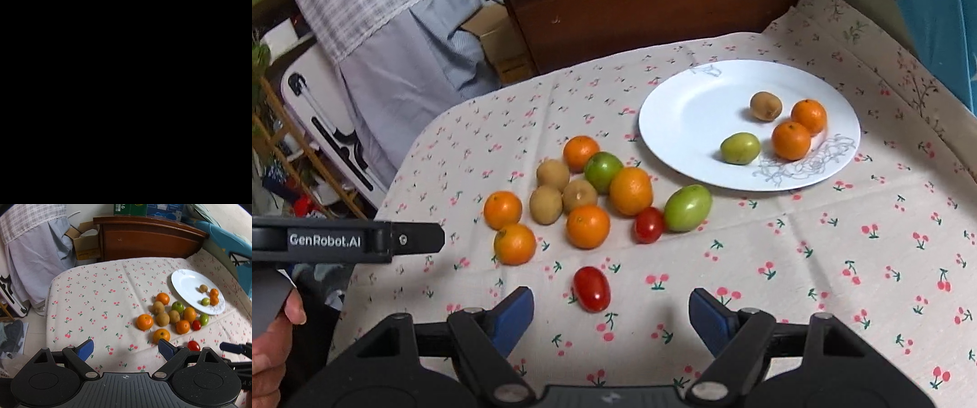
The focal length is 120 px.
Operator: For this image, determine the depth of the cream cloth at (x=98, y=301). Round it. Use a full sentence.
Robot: The cream cloth at (x=98, y=301) appears at a camera distance of 0.27 meters.
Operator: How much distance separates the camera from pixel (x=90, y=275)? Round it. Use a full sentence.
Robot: Judging by eye, pixel (x=90, y=275) is 0.34 meters from the camera.
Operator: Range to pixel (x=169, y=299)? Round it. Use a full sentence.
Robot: From where the picture was taken, pixel (x=169, y=299) is about 0.27 meters away.
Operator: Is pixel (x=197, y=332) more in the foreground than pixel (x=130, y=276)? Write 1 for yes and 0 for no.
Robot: 1
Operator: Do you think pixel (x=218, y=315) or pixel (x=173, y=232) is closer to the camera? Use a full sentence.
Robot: Between pixel (x=218, y=315) and pixel (x=173, y=232), the one more in the foreground is pixel (x=218, y=315).
